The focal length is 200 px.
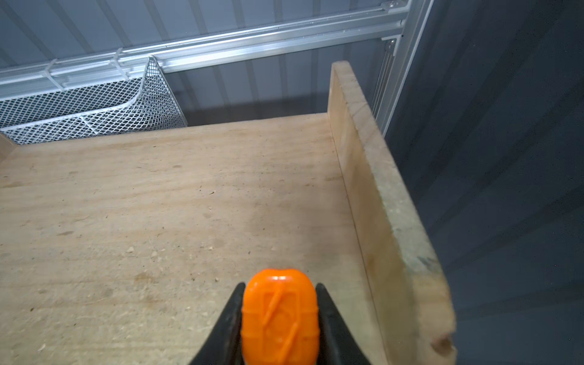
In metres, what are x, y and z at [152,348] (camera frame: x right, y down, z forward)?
(-0.075, 0.093, 0.119)

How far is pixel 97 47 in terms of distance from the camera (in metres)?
0.299

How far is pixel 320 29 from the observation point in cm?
30.3

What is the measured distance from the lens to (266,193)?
6.74 inches

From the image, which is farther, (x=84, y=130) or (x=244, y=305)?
(x=84, y=130)

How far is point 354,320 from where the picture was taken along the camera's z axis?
11.6 cm

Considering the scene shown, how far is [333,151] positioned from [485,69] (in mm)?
206

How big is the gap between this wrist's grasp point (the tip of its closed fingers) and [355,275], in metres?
0.060

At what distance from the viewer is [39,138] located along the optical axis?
0.246 metres

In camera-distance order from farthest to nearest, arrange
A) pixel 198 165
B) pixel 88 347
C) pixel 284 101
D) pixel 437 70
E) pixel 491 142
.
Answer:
pixel 284 101 → pixel 437 70 → pixel 491 142 → pixel 198 165 → pixel 88 347

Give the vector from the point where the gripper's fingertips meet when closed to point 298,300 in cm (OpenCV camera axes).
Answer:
(0.7, -1.2, -2.6)

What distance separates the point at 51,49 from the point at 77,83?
5.1 cm

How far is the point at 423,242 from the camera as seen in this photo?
0.087 meters

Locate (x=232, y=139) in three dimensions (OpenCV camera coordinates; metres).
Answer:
(-0.051, -0.036, 0.213)

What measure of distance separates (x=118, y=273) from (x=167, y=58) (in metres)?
0.283

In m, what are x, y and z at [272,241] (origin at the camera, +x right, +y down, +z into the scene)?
(-0.006, 0.043, 0.147)

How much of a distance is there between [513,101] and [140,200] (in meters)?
0.372

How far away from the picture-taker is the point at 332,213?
0.155 metres

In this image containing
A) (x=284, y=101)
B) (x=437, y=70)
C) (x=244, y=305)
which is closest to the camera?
(x=244, y=305)

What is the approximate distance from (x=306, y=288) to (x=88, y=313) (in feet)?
0.506

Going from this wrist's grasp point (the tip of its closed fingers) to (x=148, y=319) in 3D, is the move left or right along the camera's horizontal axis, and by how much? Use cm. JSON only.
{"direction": "left", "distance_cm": 8.2}

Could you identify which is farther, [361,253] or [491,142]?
[491,142]

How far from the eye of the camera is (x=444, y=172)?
307 mm

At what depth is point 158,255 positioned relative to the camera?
15.0 centimetres

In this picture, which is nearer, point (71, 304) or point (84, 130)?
point (71, 304)

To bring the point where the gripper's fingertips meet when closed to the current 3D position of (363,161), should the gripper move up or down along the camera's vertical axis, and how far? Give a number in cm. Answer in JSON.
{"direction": "up", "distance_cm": 6.0}

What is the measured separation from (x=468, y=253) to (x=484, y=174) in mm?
112
